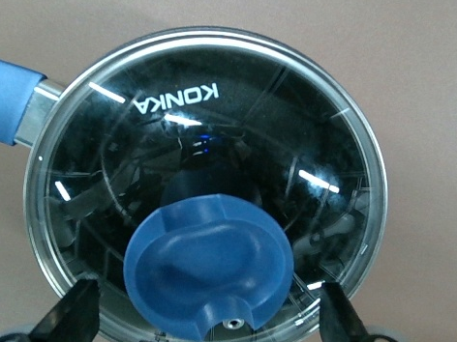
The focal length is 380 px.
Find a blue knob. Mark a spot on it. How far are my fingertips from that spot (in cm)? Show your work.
Where the fingertips would meet: at (210, 288), depth ≈ 16.4 cm
Blue knob: at (208, 261), depth ≈ 13.8 cm
Ahead = object depth − fingertip depth = 13.8 − 16.4 = -2.6 cm
Right of the fingertips ≈ 0.1 cm
Down from the fingertips ≈ -2.0 cm
Straight-line distance = √(ahead² + right² + down²) = √((-2.6)² + 0.1² + (-2.0)²) = 3.3 cm
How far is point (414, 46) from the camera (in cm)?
25.2
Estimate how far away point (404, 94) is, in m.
0.260
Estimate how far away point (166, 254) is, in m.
0.135
